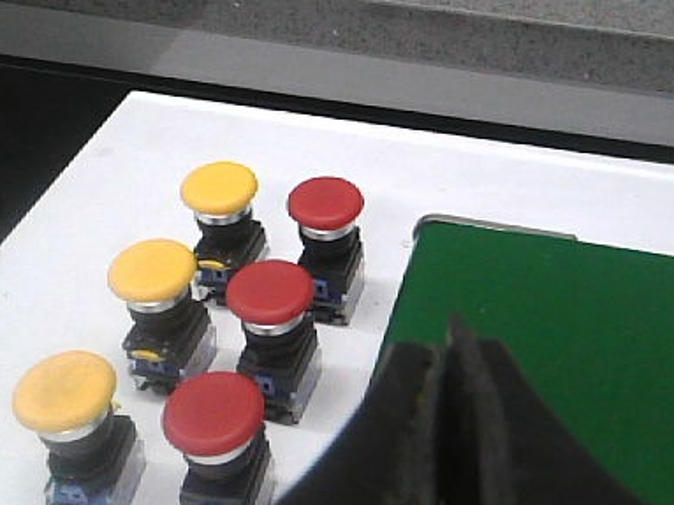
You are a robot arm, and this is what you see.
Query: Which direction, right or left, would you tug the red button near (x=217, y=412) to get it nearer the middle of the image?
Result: right
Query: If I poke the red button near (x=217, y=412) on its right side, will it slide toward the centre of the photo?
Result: no
